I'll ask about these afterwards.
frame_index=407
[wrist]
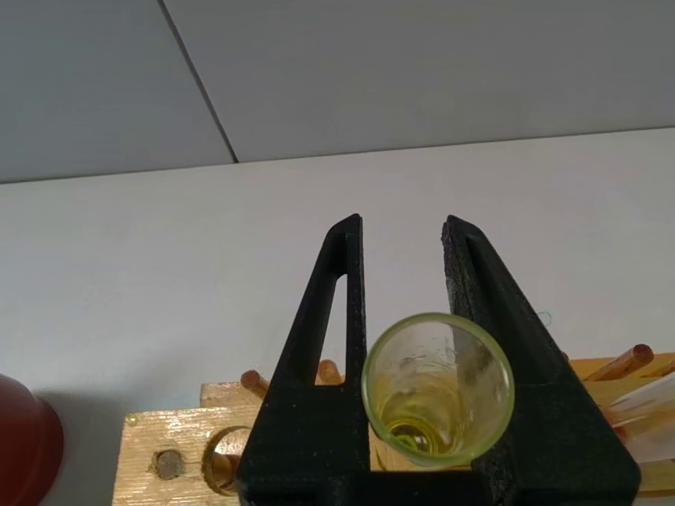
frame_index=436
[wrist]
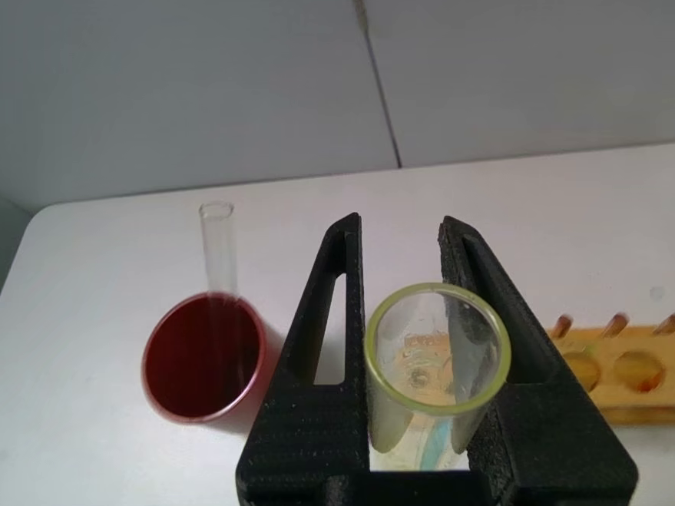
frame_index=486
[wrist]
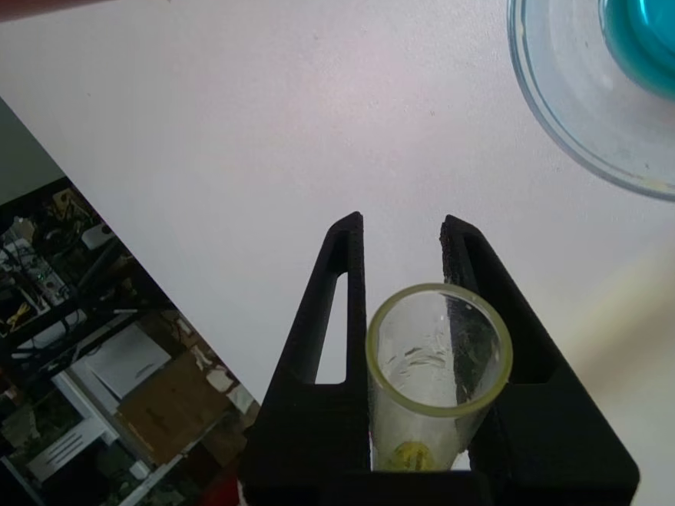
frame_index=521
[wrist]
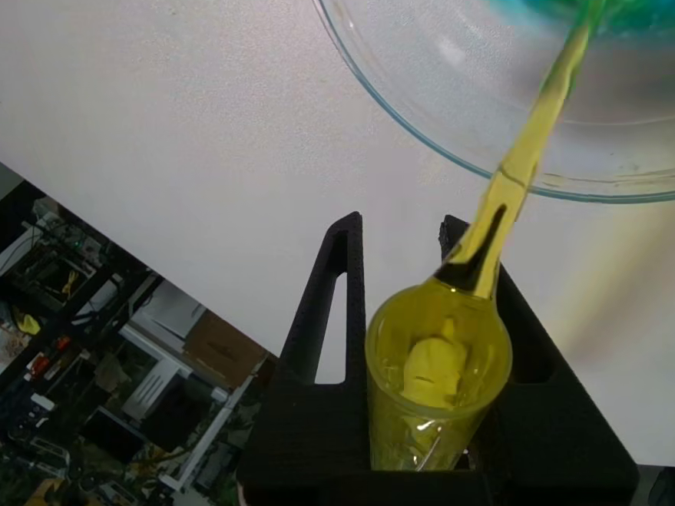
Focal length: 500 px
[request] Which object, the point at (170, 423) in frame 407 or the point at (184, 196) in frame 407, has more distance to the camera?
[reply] The point at (184, 196) in frame 407
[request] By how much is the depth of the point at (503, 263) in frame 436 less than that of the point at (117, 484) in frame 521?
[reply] 212.4 cm
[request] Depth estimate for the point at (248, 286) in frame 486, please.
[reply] 35.3 cm
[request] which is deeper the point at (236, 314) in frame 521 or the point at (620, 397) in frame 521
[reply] The point at (236, 314) in frame 521
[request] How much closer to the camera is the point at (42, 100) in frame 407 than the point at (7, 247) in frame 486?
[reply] 226.7 cm
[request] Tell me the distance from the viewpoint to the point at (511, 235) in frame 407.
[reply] 30.0 cm
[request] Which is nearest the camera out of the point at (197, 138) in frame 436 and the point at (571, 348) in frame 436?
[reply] The point at (571, 348) in frame 436
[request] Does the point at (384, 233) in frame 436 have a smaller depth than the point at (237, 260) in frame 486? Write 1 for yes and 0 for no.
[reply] 0
